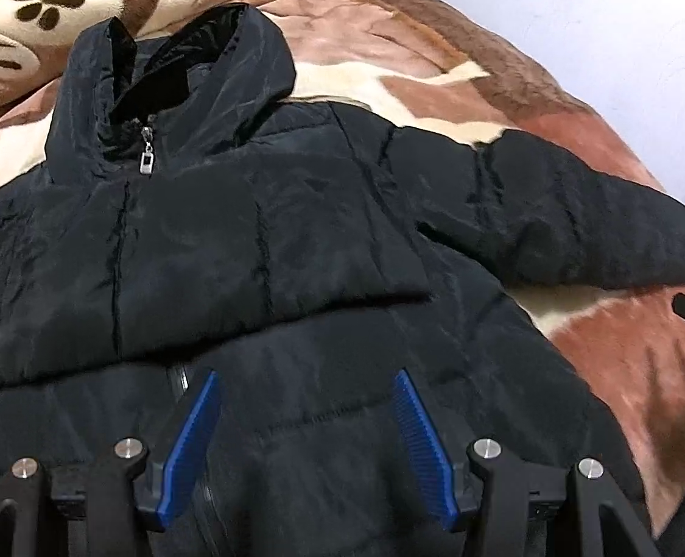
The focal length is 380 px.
<question>Report the depth value at the black quilted hooded jacket @ (214, 236).</question>
<answer>22.5 cm</answer>
<question>Is the spot at (140, 418) further away from the camera than the spot at (480, 387)? Write 1 for yes and 0 for no.</question>
<answer>0</answer>
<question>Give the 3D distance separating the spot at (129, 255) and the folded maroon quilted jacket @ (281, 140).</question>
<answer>not in this picture</answer>
<question>What's the camera-distance offset of the spot at (45, 13) beyond the spot at (221, 429)?</question>
<answer>13.7 cm</answer>
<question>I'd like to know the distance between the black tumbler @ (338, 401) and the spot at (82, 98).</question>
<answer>can't see any black tumbler</answer>
